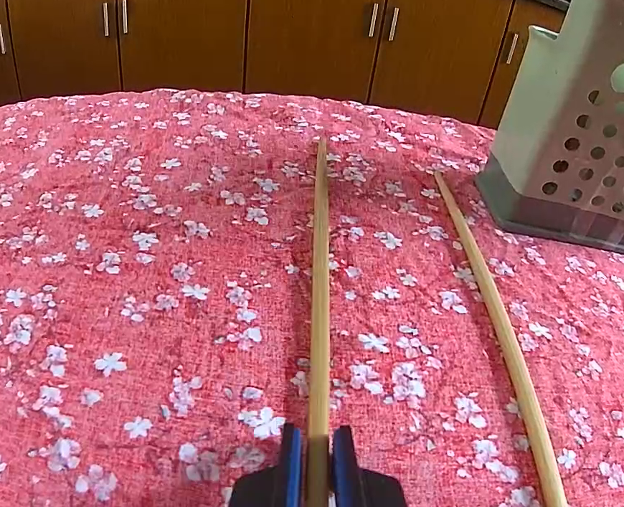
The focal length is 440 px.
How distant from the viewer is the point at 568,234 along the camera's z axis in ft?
0.756

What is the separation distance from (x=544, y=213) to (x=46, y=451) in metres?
0.255

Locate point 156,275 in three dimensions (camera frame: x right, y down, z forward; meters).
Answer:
(-0.063, 0.008, 0.172)

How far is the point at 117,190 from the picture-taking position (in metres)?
0.214

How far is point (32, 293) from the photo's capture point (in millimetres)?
156

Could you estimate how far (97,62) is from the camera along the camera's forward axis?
1.165 meters

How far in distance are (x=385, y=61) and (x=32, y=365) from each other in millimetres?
1312

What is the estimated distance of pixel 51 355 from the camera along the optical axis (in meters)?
0.136

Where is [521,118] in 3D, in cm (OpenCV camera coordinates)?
(11.1, -7.7, 21.2)

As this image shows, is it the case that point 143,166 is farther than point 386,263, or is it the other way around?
point 143,166

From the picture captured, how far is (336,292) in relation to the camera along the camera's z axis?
0.176 metres

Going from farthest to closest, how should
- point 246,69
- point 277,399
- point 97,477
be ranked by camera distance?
1. point 246,69
2. point 277,399
3. point 97,477

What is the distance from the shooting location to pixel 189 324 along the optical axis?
0.154m

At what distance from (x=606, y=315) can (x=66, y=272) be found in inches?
10.11

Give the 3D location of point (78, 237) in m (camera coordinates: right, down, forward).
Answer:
(-0.107, -0.011, 0.185)

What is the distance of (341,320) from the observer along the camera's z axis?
0.538 ft

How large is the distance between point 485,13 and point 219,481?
1.403 metres

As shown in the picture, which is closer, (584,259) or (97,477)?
(97,477)

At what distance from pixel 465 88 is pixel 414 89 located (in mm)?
168

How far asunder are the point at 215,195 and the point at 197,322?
82 millimetres

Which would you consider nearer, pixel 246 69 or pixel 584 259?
pixel 584 259

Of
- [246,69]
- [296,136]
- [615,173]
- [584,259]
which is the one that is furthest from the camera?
[246,69]

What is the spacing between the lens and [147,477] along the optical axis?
10.9 cm
